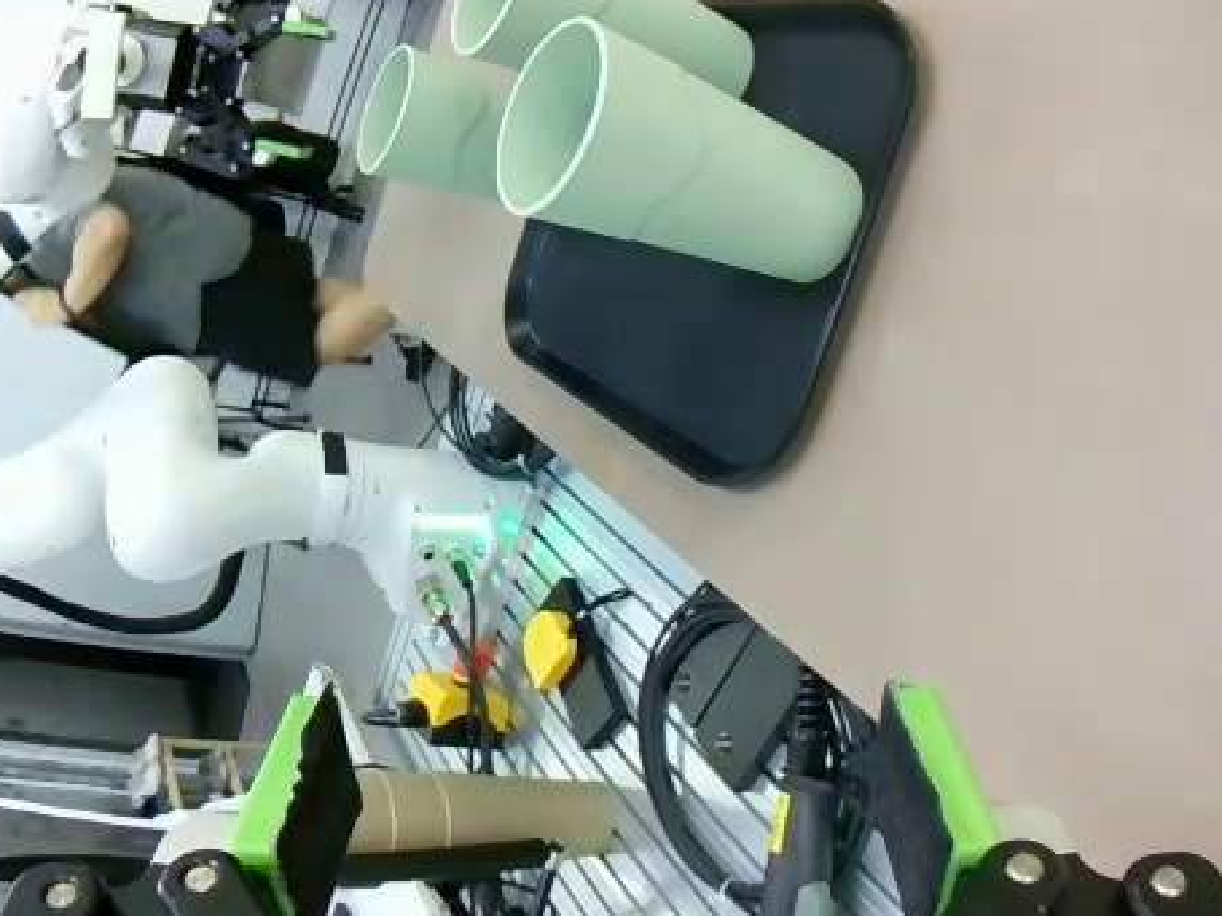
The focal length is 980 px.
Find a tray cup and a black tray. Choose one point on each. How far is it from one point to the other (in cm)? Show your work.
Tray cup: at (621, 146), depth ~ 35.1 cm
Black tray: at (699, 355), depth ~ 52.0 cm
Difference across the image ~ 8.3 cm
Depth difference = 52.0 - 35.1 = 16.9 cm
Distance = sqrt(difference across the image**2 + depth difference**2) = sqrt(8.3**2 + 16.9**2) = 18.8 cm
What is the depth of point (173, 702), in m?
3.85
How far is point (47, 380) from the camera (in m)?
3.05
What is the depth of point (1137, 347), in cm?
31.3
